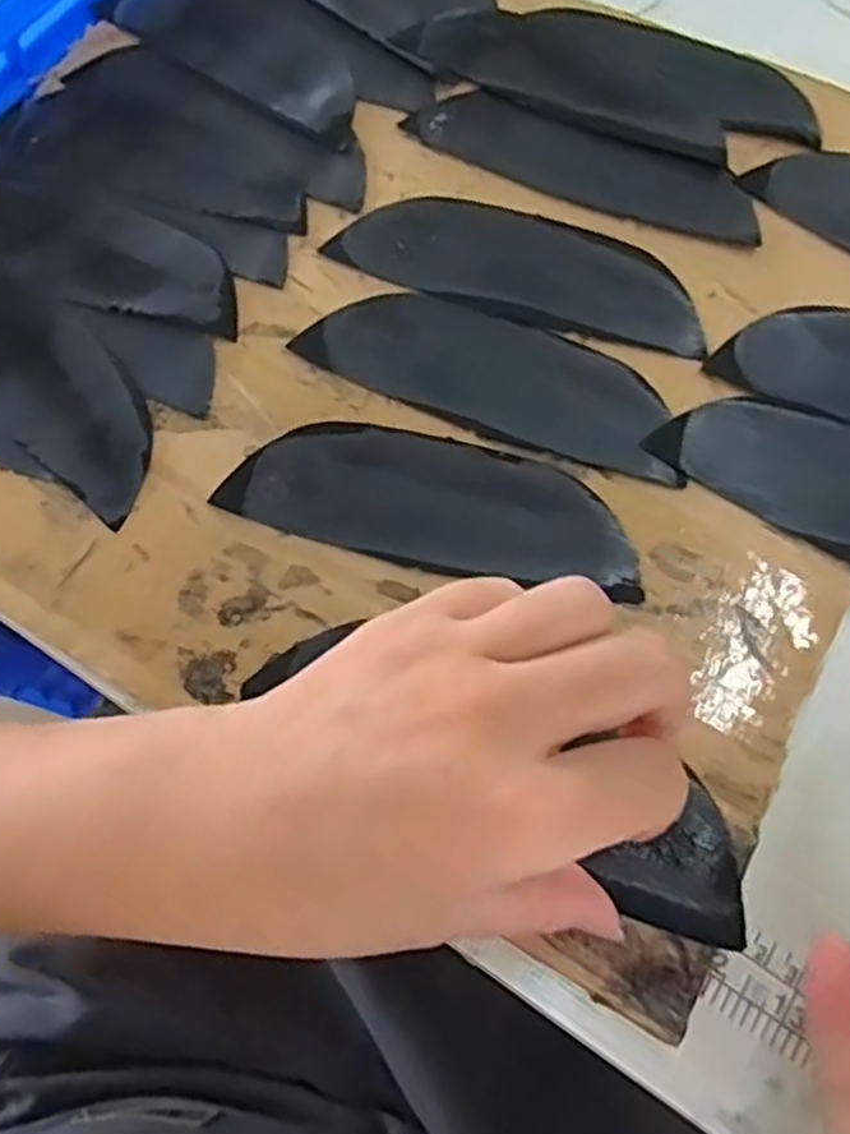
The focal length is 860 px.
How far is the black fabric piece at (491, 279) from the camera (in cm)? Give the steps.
Edges: (332, 238), (706, 349)
Actual span ≈ 15.3 cm
Apparent span = √((706 - 332)² + (349 - 238)²) = 390 px
Depth = focal length · actual span / apparent span = 860 · 15.3 / 390 = 33.7 cm
